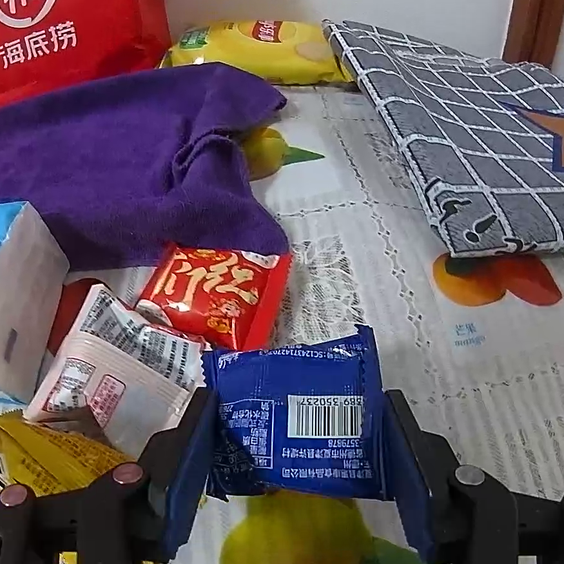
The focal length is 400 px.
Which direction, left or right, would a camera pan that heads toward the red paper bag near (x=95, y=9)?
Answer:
left
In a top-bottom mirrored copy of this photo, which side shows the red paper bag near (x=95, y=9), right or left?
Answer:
left
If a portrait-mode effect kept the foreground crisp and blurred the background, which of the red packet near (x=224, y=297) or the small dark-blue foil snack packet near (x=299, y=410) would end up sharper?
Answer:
the small dark-blue foil snack packet
